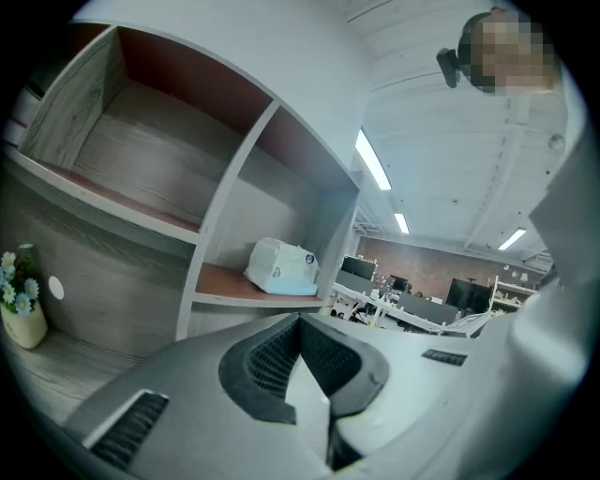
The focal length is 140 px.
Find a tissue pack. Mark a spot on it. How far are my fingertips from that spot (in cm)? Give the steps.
Where the fingertips would meet: pixel (311, 304), depth ≈ 11.0 cm
Tissue pack: pixel (280, 266), depth ≈ 24.9 cm
Forward = object depth - fingertip depth = 24.9 - 11.0 = 13.9 cm
Right of the fingertips ≈ -4.5 cm
Down from the fingertips ≈ -0.5 cm
Straight-line distance = √(forward² + right² + down²) = √(13.9² + (-4.5)² + (-0.5)²) = 14.6 cm
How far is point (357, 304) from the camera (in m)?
2.34
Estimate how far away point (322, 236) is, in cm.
35.6
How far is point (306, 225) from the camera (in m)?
0.40
